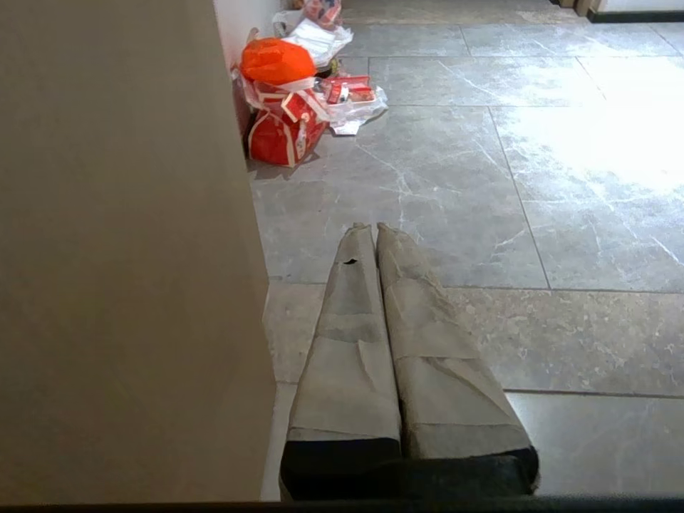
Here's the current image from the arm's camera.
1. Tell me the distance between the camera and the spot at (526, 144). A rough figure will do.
56 inches.
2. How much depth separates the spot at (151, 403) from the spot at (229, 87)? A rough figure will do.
11 inches.
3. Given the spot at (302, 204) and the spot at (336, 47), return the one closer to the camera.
The spot at (302, 204).
